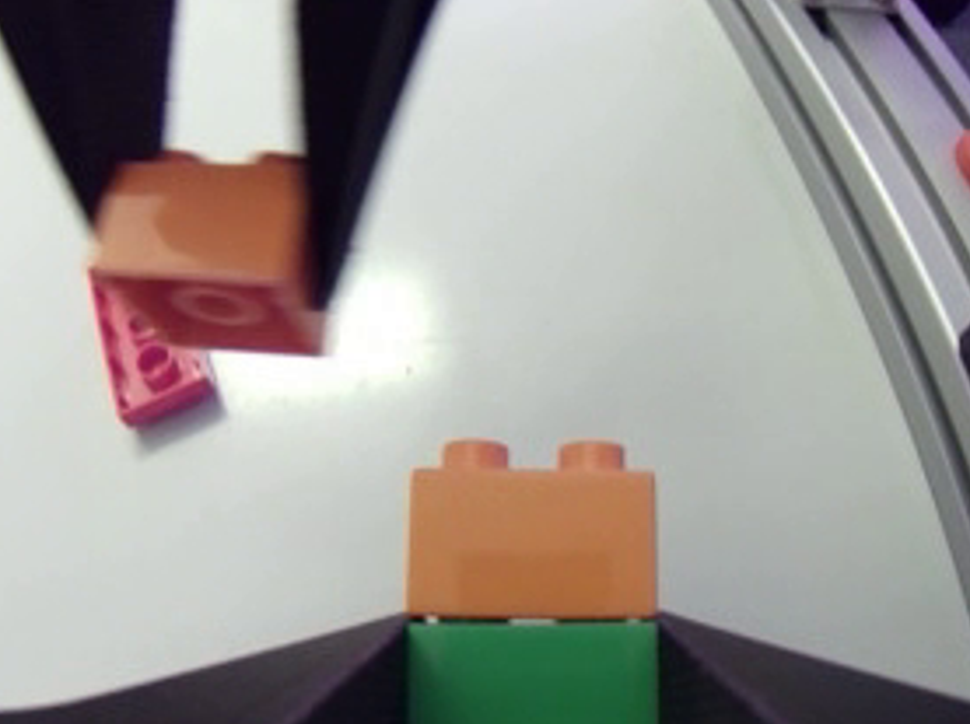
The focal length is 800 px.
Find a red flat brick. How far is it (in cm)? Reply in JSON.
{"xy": [145, 365], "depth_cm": 23.1}
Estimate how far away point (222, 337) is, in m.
0.119
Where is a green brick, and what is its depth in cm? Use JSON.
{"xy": [534, 697], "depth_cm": 9.7}
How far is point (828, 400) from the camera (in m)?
0.245
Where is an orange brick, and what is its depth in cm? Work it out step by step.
Position in the image: (537, 526)
Opposite edges: (407, 529), (653, 529)
Size in pixels = 653 − 407 = 246 px
Physical size ≈ 3.2 cm
Distance = focal length × physical size / size in pixels = 800 × 3.2 / 246 = 10.4 cm
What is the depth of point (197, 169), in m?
0.105
